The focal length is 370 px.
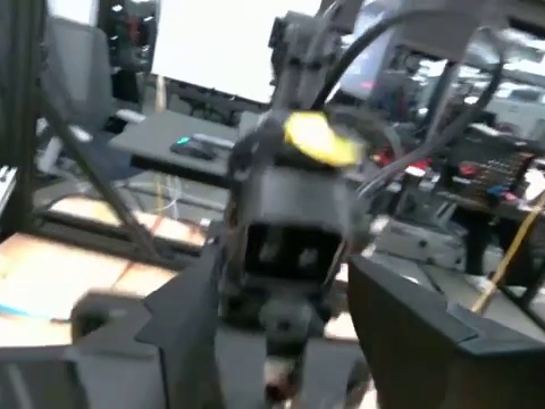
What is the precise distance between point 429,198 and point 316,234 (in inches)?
91.92

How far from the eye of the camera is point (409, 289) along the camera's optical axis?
8.3 cm

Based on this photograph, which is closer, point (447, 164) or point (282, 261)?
point (282, 261)

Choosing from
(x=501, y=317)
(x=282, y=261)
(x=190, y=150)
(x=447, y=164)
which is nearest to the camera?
(x=282, y=261)

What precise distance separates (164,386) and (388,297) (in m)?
0.049

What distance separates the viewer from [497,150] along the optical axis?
2.129 metres

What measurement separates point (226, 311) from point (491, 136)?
231.2cm

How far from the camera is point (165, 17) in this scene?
2705 mm

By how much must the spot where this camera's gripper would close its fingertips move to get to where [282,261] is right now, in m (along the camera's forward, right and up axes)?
(0.060, 0.000, -0.007)

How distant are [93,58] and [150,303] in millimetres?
2491

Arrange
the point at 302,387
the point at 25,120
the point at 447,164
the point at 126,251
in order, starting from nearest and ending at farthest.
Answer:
the point at 302,387 < the point at 25,120 < the point at 126,251 < the point at 447,164

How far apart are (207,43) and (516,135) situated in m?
2.104

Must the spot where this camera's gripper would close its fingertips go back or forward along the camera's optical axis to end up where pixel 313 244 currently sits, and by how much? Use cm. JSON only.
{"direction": "forward", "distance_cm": 5.3}

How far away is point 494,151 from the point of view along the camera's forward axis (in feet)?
6.982

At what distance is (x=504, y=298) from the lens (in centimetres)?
299.2

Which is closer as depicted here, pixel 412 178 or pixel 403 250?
pixel 412 178

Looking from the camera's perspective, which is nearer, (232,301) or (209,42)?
(232,301)

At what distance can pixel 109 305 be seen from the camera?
0.159 meters

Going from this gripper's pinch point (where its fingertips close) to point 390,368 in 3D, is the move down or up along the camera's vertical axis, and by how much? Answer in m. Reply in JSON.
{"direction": "down", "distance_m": 0.017}

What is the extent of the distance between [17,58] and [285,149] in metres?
0.501

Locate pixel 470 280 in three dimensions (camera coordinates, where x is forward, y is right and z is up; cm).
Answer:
(305.6, 159.2, -61.0)

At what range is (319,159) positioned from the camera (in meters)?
0.172

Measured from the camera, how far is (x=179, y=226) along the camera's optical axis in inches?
29.07

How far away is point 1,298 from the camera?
0.439 meters

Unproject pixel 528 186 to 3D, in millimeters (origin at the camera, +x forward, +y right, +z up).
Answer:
(2338, 1564, 107)

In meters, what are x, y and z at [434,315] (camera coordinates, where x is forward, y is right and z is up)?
(0.071, 0.030, -0.021)

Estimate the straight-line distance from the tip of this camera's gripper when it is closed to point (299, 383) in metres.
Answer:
0.069
